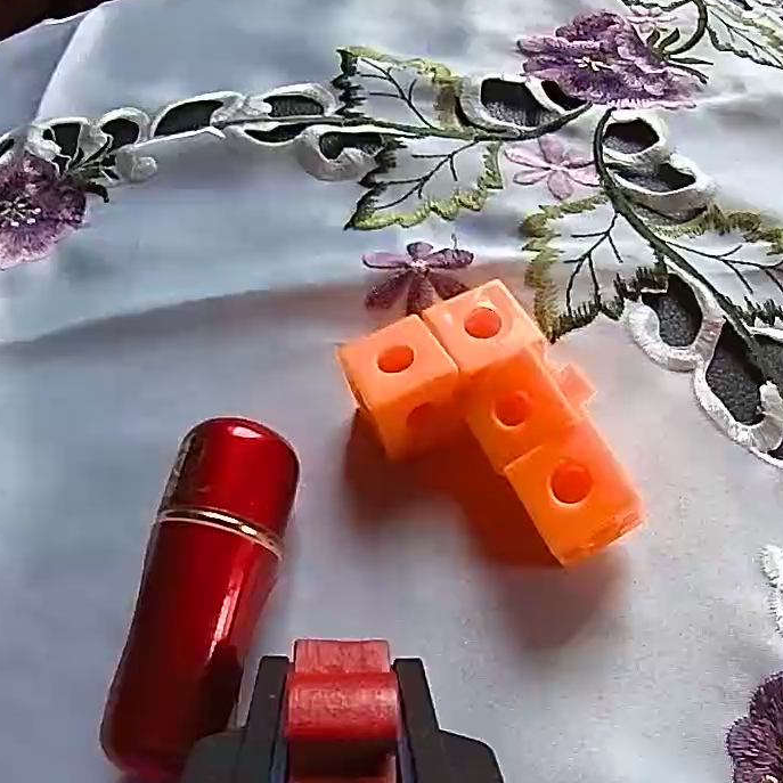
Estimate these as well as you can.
The red tube at pixel (217, 539) is approximately 2.3cm in width.
